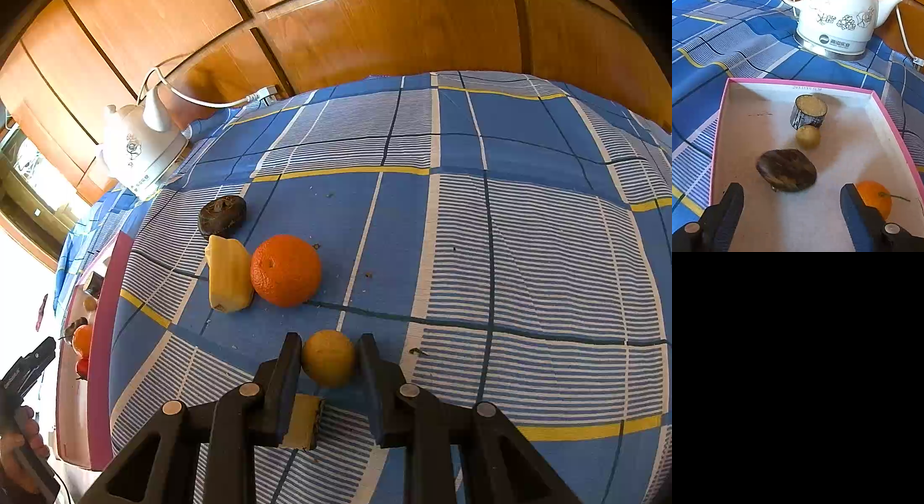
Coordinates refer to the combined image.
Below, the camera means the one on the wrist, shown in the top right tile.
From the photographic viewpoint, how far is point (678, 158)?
173 millimetres

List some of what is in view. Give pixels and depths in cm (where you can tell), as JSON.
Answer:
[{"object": "pink-rimmed white box", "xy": [898, 130]}, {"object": "stem", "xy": [897, 196], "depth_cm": 19.0}, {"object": "white electric kettle", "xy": [838, 13], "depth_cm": 31.2}, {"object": "small yellow fruit", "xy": [808, 137], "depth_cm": 20.3}, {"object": "dark brown fruit", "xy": [787, 169], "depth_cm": 15.6}]

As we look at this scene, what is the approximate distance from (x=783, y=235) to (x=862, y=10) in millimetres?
352

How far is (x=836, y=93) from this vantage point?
10.06 inches

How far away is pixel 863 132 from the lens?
24.5cm

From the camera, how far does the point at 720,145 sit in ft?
0.572

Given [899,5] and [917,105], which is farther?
[899,5]

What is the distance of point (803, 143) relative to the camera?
206 mm

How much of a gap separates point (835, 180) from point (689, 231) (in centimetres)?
15.0

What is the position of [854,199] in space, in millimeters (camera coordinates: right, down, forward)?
(28, 36, 96)

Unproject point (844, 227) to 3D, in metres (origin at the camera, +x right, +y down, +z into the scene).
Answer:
(0.041, 0.087, 0.161)

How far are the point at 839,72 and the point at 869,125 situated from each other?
11.7 cm

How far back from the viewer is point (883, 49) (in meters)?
0.488

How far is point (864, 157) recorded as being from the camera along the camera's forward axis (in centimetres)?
21.9

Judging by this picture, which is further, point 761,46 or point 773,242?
point 761,46

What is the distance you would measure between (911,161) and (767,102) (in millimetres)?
174

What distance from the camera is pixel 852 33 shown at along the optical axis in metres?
0.335

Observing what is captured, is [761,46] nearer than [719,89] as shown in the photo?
No
